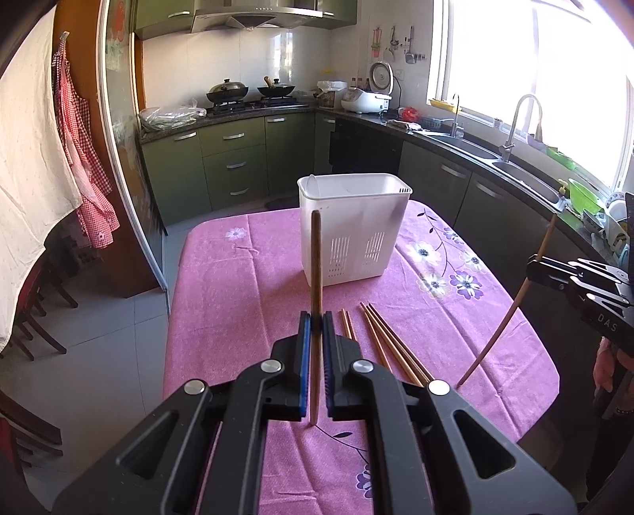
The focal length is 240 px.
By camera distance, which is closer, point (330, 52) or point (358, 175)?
point (358, 175)

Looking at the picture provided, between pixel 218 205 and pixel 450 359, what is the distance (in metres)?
1.827

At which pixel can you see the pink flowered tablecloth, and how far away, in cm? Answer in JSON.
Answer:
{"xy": [238, 285], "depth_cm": 37.4}

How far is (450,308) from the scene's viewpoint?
0.345m

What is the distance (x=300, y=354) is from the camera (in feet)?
0.284

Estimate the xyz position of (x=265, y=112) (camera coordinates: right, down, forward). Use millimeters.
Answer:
(-345, -1028, 1454)

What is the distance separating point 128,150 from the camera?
946 mm

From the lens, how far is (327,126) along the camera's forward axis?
1.548 m

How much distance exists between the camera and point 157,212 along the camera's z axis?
5.172ft

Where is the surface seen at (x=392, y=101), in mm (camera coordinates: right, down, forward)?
(593, -1203, 1498)

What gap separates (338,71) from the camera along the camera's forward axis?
1780mm

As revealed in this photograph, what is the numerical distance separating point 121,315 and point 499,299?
5.466 ft

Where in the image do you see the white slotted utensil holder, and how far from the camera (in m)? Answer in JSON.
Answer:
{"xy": [353, 226], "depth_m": 0.305}

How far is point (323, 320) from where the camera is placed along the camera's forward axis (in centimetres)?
11.3

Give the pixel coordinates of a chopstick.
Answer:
[316,277]

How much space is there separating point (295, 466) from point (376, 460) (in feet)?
0.729

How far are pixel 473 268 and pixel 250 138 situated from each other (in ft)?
5.274

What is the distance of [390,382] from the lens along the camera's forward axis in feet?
0.225

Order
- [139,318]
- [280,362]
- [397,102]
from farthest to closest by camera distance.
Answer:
1. [397,102]
2. [139,318]
3. [280,362]

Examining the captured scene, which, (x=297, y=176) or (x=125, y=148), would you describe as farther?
(x=297, y=176)
